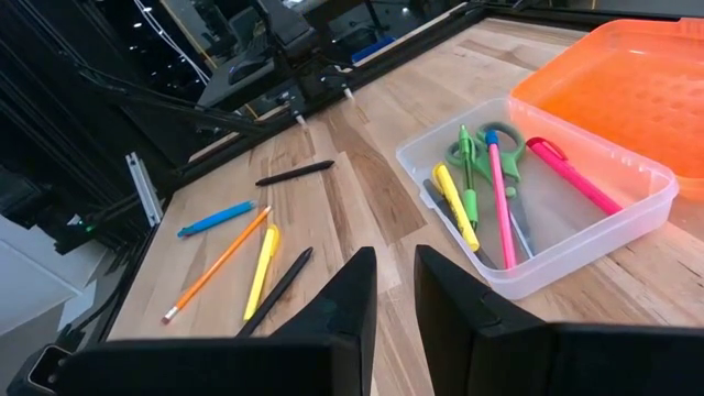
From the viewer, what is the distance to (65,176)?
2.545 m

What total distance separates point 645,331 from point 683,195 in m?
0.279

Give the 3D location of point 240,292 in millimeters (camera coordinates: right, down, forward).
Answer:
(-127, 101, 383)

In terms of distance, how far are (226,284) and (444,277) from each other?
1.234 feet

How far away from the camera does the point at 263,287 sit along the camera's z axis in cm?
36.9

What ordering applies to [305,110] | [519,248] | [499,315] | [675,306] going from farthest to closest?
[305,110]
[519,248]
[675,306]
[499,315]

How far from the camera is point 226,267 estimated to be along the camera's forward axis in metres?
0.431

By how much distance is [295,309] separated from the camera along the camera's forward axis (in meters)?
0.326

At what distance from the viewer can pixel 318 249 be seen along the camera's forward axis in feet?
1.242

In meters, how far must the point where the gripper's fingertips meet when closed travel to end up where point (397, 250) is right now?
0.219

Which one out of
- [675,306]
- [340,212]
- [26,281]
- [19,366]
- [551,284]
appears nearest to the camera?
[675,306]

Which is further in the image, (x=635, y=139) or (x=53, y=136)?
(x=53, y=136)

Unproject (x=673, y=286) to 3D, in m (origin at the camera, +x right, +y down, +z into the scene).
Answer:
(0.182, 0.051, 0.203)

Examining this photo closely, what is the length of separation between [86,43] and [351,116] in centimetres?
283.8

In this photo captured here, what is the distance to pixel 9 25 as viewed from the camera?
1.789 ft

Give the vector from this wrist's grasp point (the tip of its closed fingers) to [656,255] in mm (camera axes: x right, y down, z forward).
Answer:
(175, 17, 110)

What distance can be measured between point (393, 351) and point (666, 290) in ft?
0.555

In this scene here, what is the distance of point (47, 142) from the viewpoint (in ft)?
7.914

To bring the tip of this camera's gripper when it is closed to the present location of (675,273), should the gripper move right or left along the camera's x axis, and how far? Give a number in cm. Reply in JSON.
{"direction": "right", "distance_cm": 17.7}

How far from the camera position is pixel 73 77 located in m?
0.598

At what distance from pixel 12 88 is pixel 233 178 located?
2.612 metres

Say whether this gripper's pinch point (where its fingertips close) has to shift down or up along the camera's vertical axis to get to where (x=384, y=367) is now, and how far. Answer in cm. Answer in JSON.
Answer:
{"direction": "down", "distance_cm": 9.8}

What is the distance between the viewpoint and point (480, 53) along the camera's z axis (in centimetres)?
57.7

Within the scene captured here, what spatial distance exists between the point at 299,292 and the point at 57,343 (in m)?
0.285

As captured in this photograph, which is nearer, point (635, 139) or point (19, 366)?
point (635, 139)

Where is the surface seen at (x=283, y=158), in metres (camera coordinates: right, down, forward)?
(-0.128, -0.068, 0.610)

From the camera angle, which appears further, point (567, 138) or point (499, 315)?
point (567, 138)
